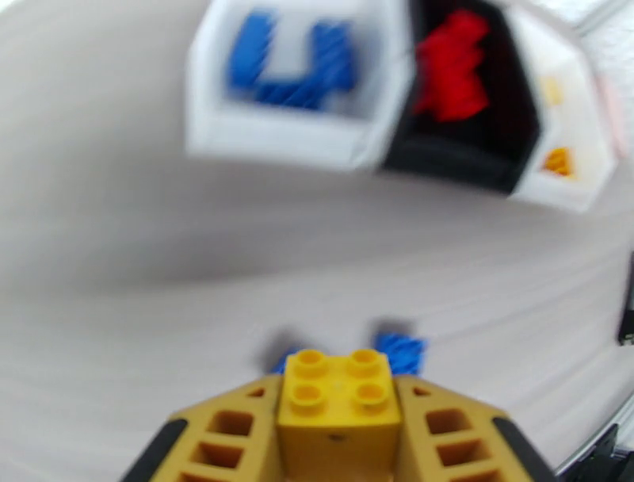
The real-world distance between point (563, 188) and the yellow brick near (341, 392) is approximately 274 mm.
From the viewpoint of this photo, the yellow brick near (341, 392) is 76 mm away.
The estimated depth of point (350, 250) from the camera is 225 mm.
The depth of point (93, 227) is 183 mm.
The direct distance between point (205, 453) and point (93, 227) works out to 198 mm.
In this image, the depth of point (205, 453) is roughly 53 mm.
